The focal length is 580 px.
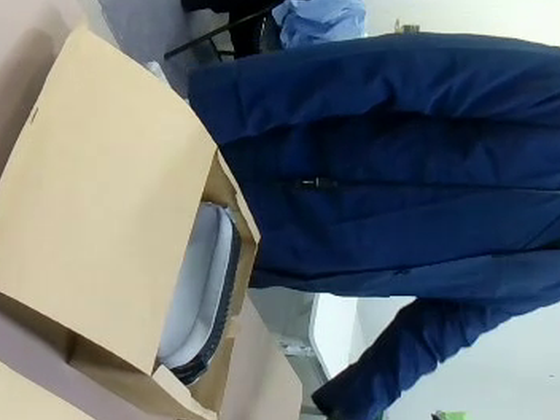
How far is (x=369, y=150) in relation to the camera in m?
0.710

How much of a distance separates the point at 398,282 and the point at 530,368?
11.944ft

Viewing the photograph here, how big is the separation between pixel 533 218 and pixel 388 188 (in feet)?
0.647

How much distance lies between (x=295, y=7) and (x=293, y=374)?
1.451 meters

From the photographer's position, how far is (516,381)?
384.4 cm

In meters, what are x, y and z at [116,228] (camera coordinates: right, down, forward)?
(-0.126, 0.013, 0.434)

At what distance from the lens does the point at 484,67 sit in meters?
0.633

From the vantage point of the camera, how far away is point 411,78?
0.652 m

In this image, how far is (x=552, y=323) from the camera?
11.460 feet

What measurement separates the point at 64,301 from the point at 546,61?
583 millimetres

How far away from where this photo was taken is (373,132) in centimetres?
71.2

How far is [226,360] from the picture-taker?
64.0cm

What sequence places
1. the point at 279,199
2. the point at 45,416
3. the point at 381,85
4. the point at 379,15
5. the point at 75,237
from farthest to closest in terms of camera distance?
the point at 379,15, the point at 279,199, the point at 381,85, the point at 75,237, the point at 45,416

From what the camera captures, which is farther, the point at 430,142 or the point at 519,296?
the point at 519,296

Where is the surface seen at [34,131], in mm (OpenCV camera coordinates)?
(-170, -58, 375)

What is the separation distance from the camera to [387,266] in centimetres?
77.9

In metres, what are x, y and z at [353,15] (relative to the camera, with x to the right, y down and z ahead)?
(0.294, -0.779, 2.204)

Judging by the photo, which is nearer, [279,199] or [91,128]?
[91,128]

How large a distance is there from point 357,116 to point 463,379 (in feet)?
12.039

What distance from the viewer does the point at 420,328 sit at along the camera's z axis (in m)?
0.889

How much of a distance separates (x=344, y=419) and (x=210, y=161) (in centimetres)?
49.5

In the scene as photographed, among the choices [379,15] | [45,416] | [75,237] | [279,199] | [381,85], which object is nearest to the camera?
[45,416]
